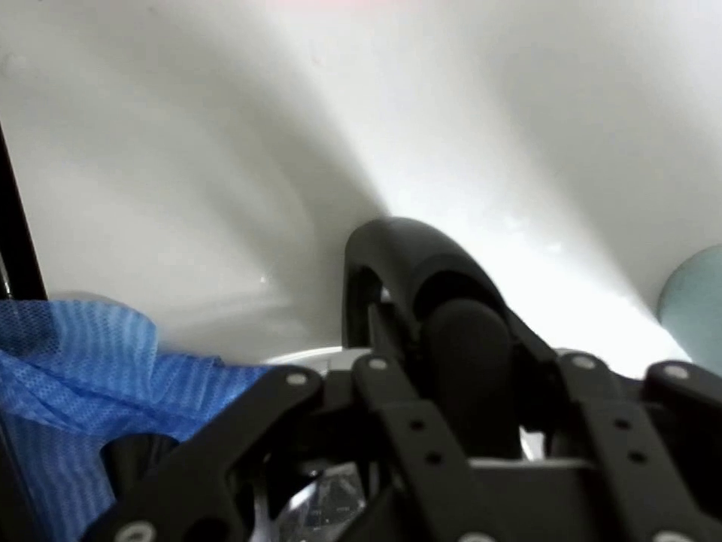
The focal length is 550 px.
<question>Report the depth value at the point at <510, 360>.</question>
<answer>14.0 centimetres.</answer>
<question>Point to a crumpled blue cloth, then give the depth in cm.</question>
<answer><89, 384>, 23.4 centimetres</answer>
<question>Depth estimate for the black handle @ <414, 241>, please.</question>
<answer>18.0 centimetres.</answer>
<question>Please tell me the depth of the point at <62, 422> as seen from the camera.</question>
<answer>23.2 centimetres.</answer>
